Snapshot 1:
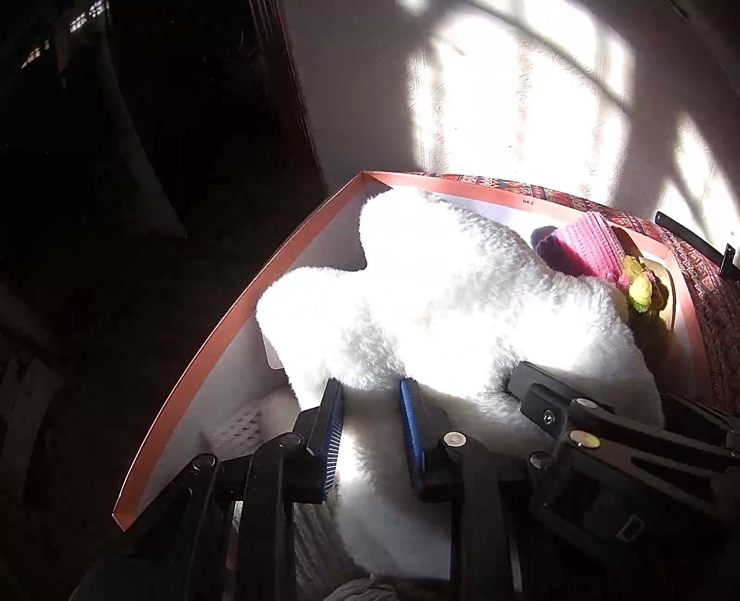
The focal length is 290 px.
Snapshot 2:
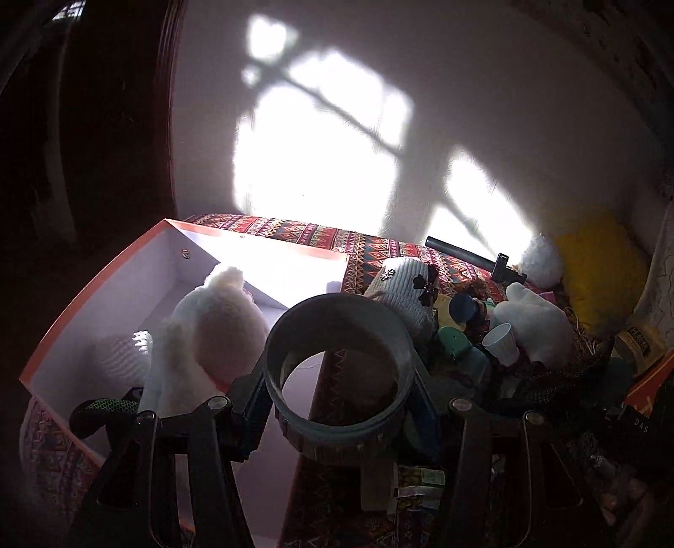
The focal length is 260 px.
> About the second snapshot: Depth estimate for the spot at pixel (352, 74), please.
46 centimeters.
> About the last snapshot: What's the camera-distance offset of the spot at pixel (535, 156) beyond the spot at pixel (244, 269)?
11 centimeters.
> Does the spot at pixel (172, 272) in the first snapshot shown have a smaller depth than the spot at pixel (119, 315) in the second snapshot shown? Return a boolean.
False
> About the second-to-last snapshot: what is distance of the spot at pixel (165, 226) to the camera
112 centimeters.
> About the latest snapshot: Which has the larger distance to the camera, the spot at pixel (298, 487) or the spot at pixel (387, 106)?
The spot at pixel (387, 106).
